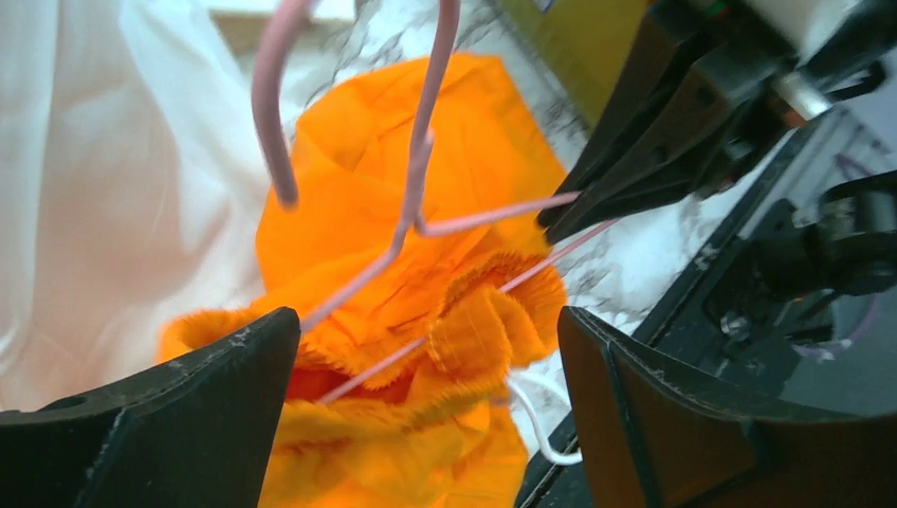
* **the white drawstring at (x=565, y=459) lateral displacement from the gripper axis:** 9.8 cm to the right
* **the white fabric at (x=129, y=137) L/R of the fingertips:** Left
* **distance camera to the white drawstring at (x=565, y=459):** 36.5 cm
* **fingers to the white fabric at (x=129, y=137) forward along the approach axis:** 9.0 cm
